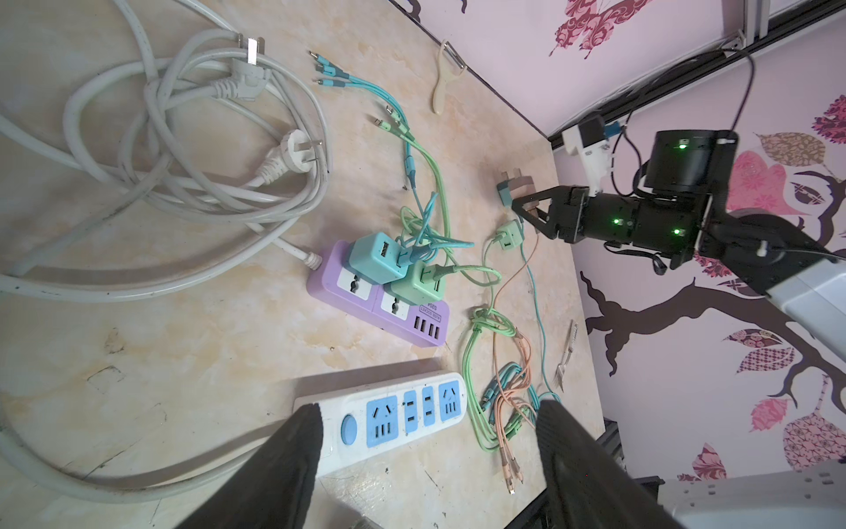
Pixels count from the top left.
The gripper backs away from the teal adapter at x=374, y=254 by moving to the right.
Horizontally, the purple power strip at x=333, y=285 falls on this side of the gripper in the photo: left
